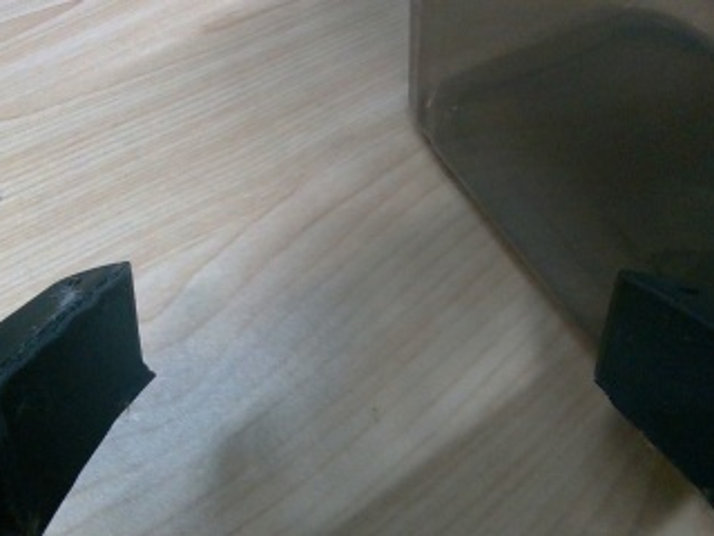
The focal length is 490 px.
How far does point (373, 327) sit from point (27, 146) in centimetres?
14.0

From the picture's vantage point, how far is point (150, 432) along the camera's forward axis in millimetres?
119

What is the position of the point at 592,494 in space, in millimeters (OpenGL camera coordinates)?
(54, -53, -116)

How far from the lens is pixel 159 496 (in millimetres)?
112

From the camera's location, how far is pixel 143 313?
0.135 m

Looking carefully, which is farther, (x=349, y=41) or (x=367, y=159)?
(x=349, y=41)

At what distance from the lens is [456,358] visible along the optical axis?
13.1 cm

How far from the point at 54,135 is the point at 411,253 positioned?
135 mm

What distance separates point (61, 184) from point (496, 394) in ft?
0.497

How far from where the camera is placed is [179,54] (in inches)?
7.42

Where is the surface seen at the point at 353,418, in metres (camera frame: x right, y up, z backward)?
(-0.001, -0.038, -0.122)

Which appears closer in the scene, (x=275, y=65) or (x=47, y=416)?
(x=47, y=416)

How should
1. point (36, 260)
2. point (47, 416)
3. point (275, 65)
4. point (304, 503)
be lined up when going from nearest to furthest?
point (47, 416), point (304, 503), point (36, 260), point (275, 65)

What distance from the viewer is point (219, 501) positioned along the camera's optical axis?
0.368 feet

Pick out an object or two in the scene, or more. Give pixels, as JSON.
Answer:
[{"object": "box wall", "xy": [610, 144]}]

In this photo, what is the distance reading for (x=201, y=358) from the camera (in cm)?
12.9

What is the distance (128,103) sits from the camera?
175 millimetres

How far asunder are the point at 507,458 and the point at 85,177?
0.154m
